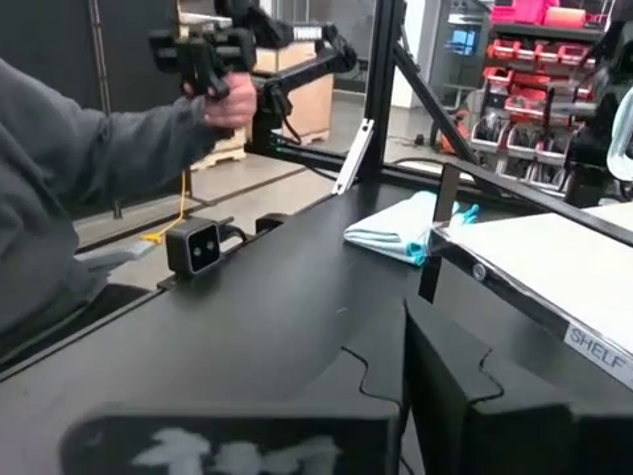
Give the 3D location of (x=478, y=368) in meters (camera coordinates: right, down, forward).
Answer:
(0.025, 0.020, 0.063)

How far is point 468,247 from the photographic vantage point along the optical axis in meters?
0.194

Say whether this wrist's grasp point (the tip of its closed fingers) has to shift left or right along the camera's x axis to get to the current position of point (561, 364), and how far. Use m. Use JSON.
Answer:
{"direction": "right", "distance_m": 0.185}

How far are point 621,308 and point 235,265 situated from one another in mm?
370

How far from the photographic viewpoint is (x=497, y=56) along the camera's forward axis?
2.129 meters

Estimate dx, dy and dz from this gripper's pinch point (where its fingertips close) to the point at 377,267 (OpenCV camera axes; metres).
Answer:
(0.049, 0.015, 0.369)

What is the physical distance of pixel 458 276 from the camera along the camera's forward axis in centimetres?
47.1

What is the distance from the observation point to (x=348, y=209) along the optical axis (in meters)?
0.633

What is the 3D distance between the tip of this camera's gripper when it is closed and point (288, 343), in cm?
25.5

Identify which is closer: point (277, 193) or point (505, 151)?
point (505, 151)

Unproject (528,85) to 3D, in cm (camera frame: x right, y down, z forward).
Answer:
(110.7, -79.7, 212.1)

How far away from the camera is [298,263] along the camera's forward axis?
472 millimetres

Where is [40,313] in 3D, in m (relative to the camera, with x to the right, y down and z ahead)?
(-0.272, 0.075, 0.448)

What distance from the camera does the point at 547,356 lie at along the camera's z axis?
0.347m

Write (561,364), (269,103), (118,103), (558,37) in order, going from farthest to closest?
(118,103)
(558,37)
(269,103)
(561,364)

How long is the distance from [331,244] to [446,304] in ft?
0.537

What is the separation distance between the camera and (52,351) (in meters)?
0.329

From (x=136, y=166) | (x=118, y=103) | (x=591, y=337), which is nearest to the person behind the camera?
(x=591, y=337)

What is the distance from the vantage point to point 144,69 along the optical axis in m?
2.362

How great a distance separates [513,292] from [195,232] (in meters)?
0.325

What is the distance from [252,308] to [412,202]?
322mm

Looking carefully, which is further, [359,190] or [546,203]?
[359,190]

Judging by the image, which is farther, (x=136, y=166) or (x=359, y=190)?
(x=359, y=190)

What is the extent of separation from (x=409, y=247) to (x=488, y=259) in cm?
30.7

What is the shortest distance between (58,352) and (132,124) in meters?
0.331

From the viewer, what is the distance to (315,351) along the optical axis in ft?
1.126

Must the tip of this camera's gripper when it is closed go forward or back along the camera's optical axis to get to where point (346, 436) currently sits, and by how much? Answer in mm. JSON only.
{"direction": "back", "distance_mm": 74}
